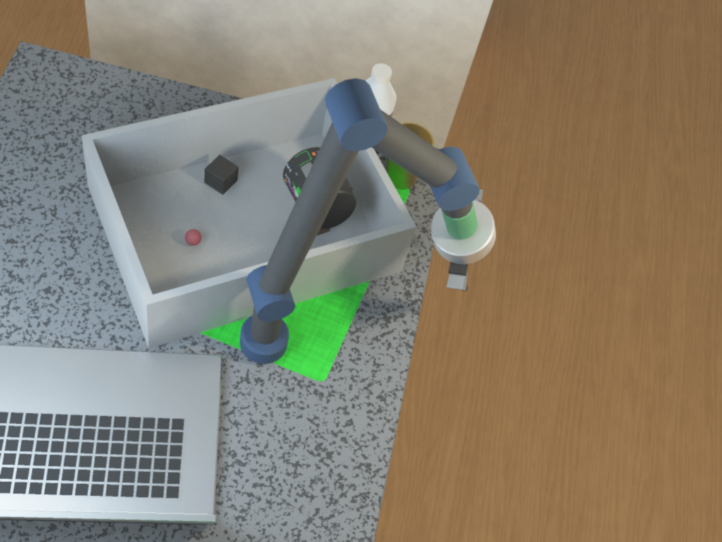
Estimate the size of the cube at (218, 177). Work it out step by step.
Physical size: about 5.1 cm
Edge pixels: (212, 187), (230, 160)
Size in pixels = sqrt((230 - 212)^2 + (187 - 160)^2) = 32 px
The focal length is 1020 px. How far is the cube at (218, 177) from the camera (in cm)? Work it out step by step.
Distance from the camera = focal length * physical size / size in pixels = 1020 * 5.1 / 32 = 162.6 cm
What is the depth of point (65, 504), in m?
1.284
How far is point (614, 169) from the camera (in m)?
2.653
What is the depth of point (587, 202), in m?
2.578
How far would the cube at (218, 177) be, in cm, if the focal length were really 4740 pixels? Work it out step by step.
Distance from the camera = focal length * physical size / size in pixels = 4740 * 5.1 / 32 = 755.4 cm
